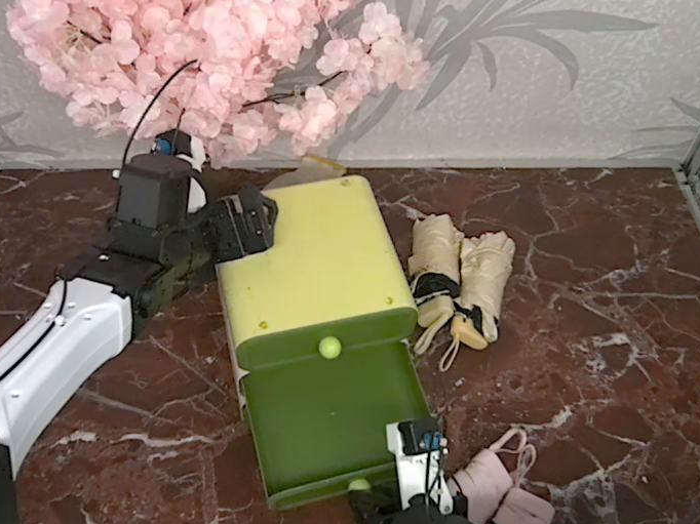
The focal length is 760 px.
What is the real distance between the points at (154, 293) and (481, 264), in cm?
54.2
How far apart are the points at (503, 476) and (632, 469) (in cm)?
16.8
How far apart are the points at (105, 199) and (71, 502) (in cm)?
48.2
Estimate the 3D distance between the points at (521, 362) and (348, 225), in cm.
32.7
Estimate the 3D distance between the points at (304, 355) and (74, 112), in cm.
34.4
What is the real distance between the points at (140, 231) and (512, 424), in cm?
54.8
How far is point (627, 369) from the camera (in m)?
1.00
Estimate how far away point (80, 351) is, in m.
0.56
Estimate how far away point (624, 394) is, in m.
0.98
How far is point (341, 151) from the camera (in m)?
1.25
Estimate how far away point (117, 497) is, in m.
0.89
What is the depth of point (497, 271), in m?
1.05
